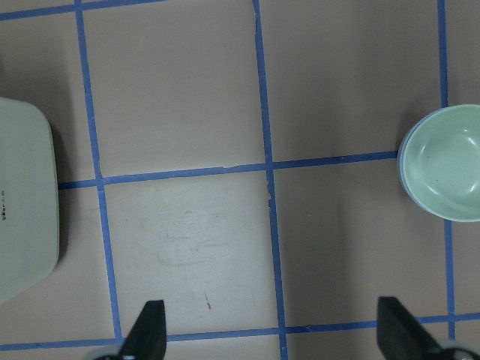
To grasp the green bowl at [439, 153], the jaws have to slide right.
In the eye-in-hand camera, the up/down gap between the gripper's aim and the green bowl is 6.0 cm up.
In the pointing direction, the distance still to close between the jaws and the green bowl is 31.3 cm.
